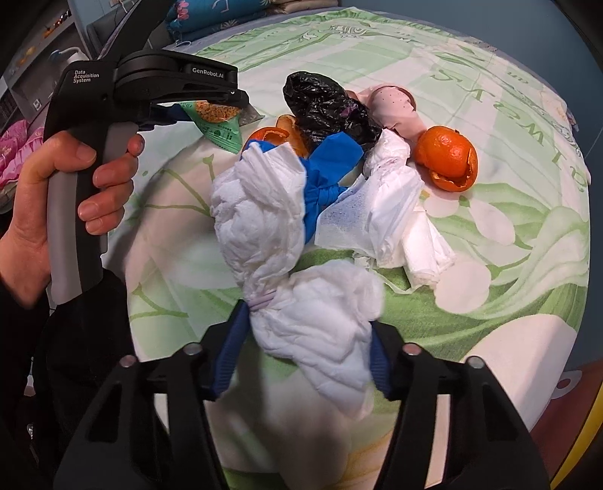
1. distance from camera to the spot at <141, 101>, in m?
approximately 0.093m
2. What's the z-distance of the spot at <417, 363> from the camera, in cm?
approximately 6.7cm
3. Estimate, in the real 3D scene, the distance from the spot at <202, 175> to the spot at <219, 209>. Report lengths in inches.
approximately 4.3in
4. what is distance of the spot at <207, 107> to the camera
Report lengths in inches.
approximately 7.2in
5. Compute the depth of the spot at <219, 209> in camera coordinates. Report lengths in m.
approximately 0.106m
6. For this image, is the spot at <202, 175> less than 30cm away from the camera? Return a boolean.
true
